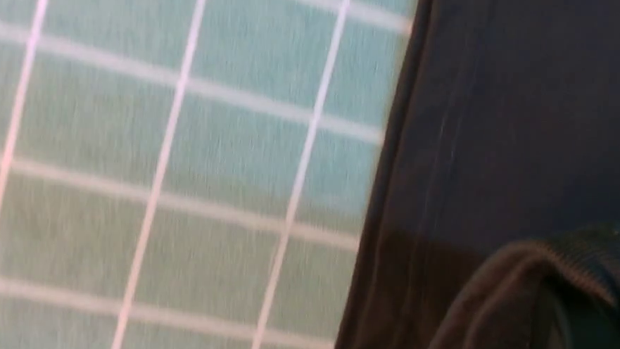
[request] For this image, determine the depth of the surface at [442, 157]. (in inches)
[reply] Approximately 9.1 in
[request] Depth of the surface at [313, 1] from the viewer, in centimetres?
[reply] Approximately 21.9 cm
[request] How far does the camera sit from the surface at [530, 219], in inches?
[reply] Approximately 9.4 in
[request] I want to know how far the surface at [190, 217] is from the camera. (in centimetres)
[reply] Approximately 22.5 cm
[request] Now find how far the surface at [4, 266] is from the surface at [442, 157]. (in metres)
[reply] Approximately 0.154 m
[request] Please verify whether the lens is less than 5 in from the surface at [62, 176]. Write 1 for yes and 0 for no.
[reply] 0
